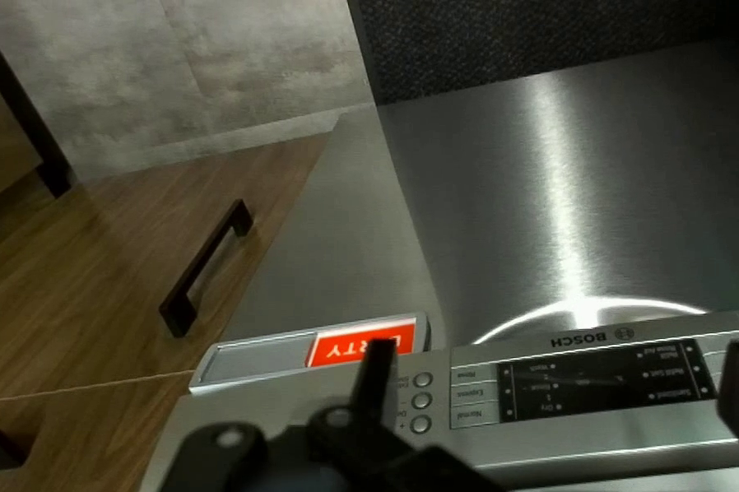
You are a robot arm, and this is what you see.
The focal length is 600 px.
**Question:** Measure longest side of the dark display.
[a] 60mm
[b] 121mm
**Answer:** b

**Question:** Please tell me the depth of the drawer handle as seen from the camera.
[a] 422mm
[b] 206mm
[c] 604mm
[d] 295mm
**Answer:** c

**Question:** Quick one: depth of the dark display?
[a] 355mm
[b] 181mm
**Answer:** a

